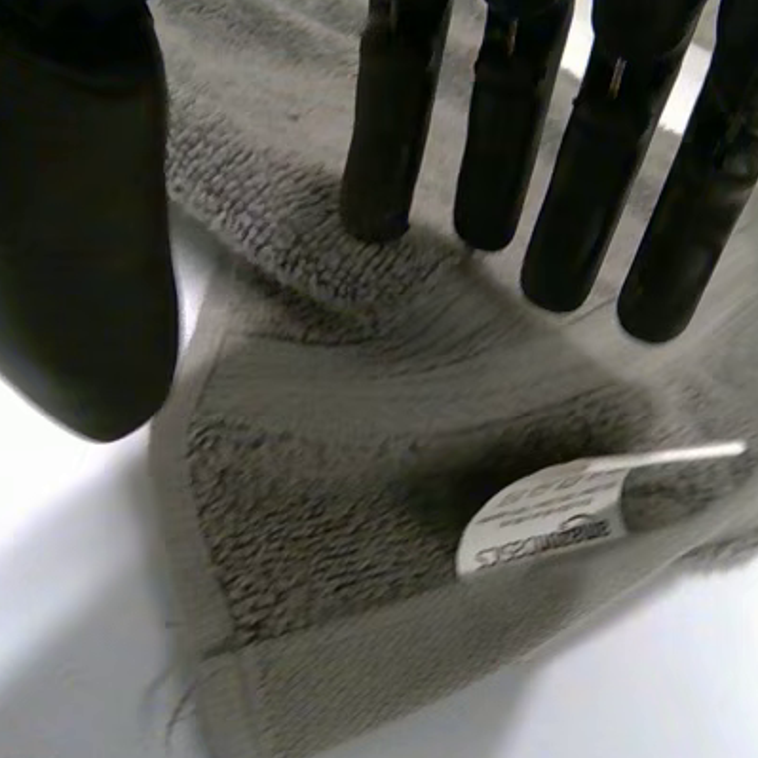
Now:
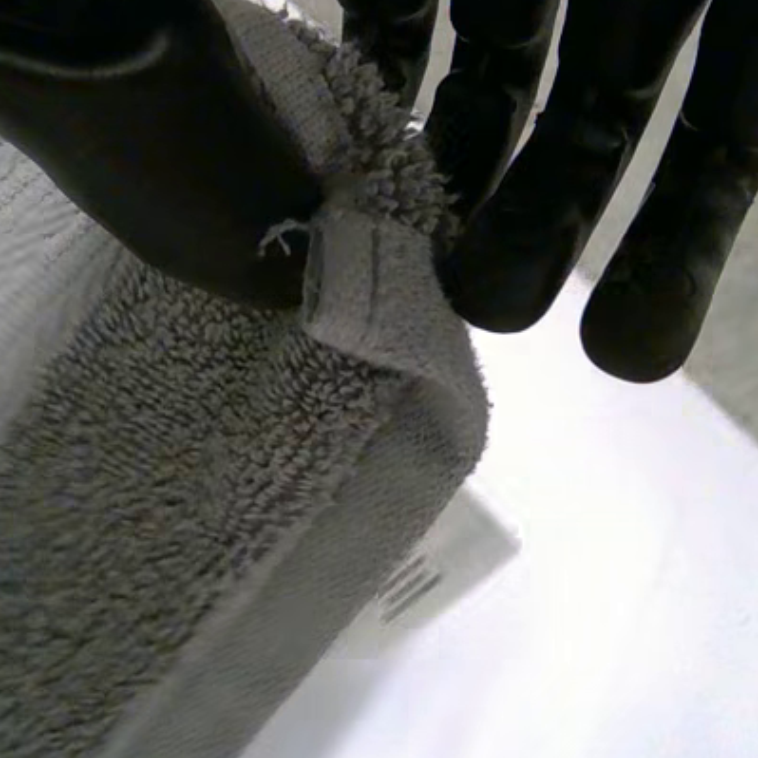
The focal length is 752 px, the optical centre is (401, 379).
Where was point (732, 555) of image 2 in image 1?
out of view
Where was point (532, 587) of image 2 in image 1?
out of view
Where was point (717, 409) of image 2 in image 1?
out of view
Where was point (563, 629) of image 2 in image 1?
out of view
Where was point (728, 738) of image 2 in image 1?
out of view
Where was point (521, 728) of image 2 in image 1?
out of view
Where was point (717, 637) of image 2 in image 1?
out of view
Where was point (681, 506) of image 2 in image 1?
out of view
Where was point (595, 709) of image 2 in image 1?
out of view
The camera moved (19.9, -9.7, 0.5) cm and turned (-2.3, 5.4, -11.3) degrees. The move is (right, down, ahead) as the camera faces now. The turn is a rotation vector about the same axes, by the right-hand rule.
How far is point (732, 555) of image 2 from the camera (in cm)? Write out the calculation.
Same point in image 1: out of view, so can't triangulate
Depth ≈ 54.1 cm
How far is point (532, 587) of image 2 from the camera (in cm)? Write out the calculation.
Same point in image 1: out of view, so can't triangulate
Depth ≈ 41.6 cm
